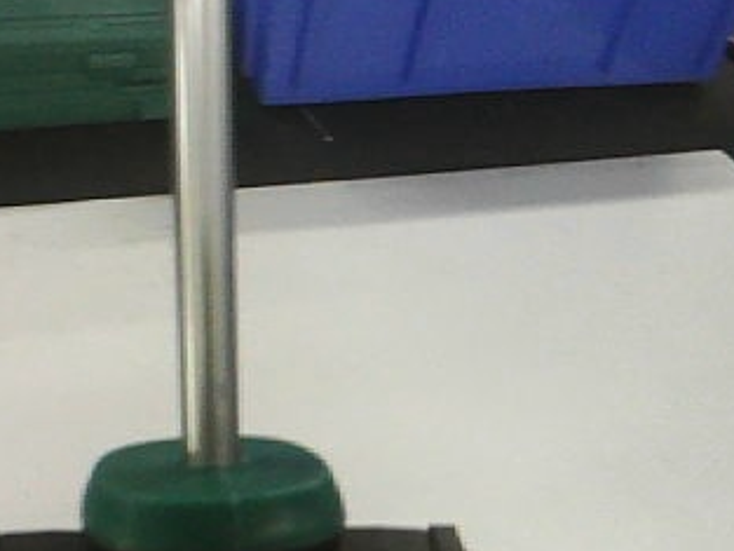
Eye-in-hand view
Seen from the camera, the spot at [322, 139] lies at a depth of 948 mm.
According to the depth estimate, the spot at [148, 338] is 753 mm from the camera.
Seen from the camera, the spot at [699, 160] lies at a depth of 1074 mm.
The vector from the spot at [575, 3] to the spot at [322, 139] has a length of 237 mm.
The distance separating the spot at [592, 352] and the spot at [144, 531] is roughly 754 mm.
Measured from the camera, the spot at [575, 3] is 994 mm away.
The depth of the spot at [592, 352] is 823 mm.
